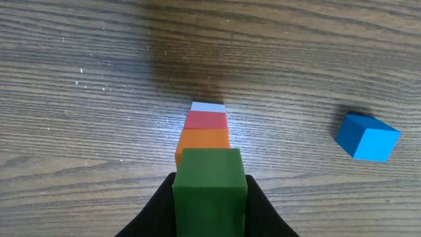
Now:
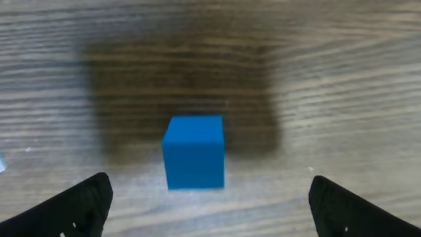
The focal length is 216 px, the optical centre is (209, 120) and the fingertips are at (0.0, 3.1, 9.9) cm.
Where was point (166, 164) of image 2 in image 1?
[362, 142]
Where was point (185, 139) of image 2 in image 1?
[378, 129]
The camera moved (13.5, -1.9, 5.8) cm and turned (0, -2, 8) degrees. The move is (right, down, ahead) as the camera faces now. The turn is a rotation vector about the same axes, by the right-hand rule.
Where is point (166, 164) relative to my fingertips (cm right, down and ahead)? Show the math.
Same point in image 1: (362, 142)
Lens distortion: small
Without the rotation = (362, 142) rotated by (0, 2, -8) degrees = (375, 120)
Parallax in x = 375 - 166 = 209 px
Pixels from centre = 375 - 209 = 166 px
Depth = (focal length * move right - pixels from centre * move ahead) / parallax = (216 * 13.5 - 166 * 5.8) / 209 = (2916 - 962.8) / 209 = 1953.2 / 209 = 9.3 cm
Right of the camera = (x - centre x) * depth / focal length = (166 - 209) * 9.3 / 216 = -1.9 cm
Down from the camera = (y - centre y) * depth / focal length = (164 - 120) * 9.3 / 216 = 1.9 cm
Offset = (right, down, depth) - fingertips = (-1.9, 1.9, 9.3) - (0.0, 3.1, 9.9) = (-1.9, -1.2, -0.6) cm
Between the fingers? maybe
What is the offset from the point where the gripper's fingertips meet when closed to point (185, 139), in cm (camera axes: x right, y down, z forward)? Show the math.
Same point in image 1: (378, 129)
Lens distortion: small
Without the rotation = (378, 129) rotated by (0, 2, -8) degrees = (390, 104)
Parallax in x = 390 - 185 = 205 px
Pixels from centre = 390 - 209 = 181 px
Depth = (focal length * move right - pixels from centre * move ahead) / parallax = (216 * 13.5 - 181 * 5.8) / 205 = (2916 - 1049.8) / 205 = 1866.2 / 205 = 9.1 cm
Right of the camera = (x - centre x) * depth / focal length = (185 - 209) * 9.1 / 216 = -1.0 cm
Down from the camera = (y - centre y) * depth / focal length = (139 - 120) * 9.1 / 216 = 0.8 cm
Offset = (right, down, depth) - fingertips = (-1.0, 0.8, 9.1) - (0.0, 3.1, 9.9) = (-1.0, -2.3, -0.8) cm
Between the fingers? no
